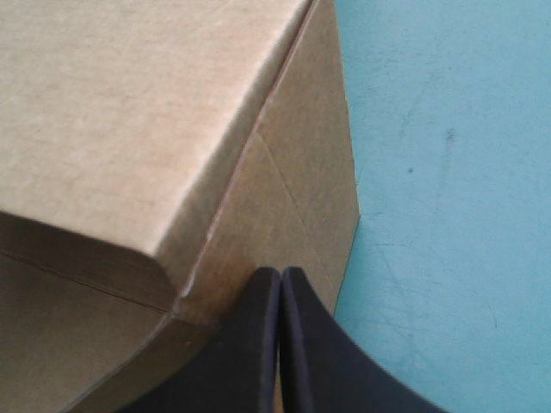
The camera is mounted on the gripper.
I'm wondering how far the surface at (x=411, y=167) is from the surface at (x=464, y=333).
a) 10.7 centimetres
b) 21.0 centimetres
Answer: a
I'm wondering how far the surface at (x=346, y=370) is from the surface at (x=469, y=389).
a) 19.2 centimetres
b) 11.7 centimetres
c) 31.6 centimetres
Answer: a
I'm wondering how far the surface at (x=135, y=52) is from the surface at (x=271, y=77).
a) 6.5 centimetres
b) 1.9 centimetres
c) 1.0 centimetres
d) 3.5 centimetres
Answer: d
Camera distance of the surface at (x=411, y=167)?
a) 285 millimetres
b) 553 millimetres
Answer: a
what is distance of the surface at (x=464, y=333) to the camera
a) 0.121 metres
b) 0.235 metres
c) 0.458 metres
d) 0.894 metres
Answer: b
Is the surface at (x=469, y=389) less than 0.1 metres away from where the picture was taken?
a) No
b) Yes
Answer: a
